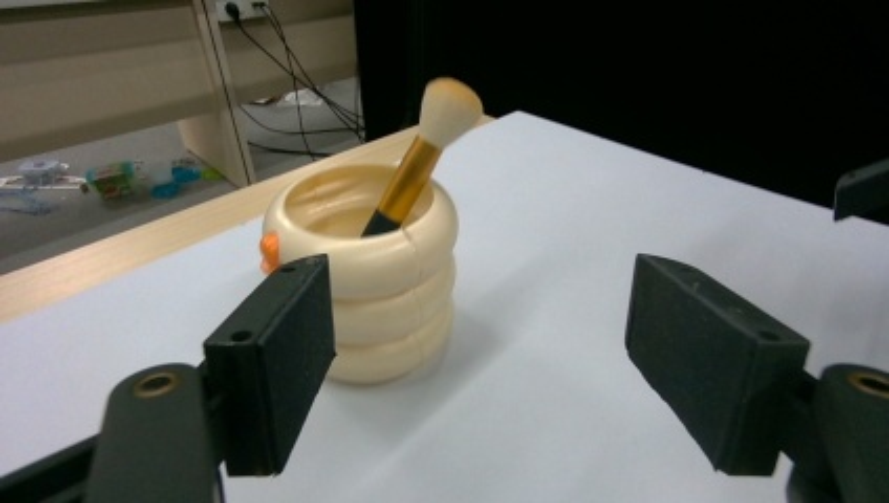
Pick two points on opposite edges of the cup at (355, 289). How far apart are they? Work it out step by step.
Actual size ≈ 12.8 cm
Opposite edges: (350, 382), (363, 165)
Size in the image = √((363 - 350)² + (382 - 165)²) = 217 px
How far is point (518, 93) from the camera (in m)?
1.176
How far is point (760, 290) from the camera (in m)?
0.339
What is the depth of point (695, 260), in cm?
36.7
